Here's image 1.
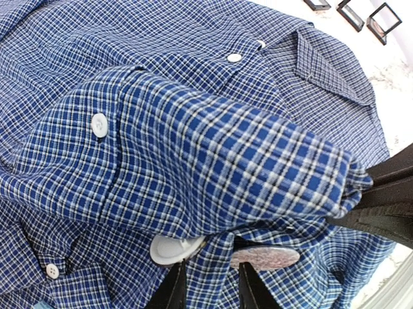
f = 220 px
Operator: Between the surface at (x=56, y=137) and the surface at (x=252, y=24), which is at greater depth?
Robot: The surface at (x=252, y=24) sits farther back.
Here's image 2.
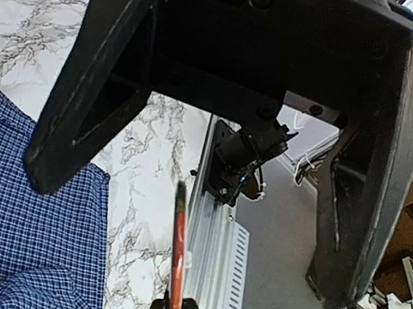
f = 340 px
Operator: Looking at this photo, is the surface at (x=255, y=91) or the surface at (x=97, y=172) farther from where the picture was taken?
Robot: It's the surface at (x=97, y=172).
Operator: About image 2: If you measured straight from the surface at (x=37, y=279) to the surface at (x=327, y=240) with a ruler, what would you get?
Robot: Best guess: 24.6 cm.
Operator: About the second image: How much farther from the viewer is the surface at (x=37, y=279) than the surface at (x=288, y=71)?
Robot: 12.9 cm, approximately.
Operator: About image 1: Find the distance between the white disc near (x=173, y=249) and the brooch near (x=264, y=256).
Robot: I'd say 5.2 cm.
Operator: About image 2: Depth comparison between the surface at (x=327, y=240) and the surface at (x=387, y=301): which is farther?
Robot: The surface at (x=387, y=301), by depth.
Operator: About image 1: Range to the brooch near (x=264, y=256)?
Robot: Its depth is about 10.0 cm.
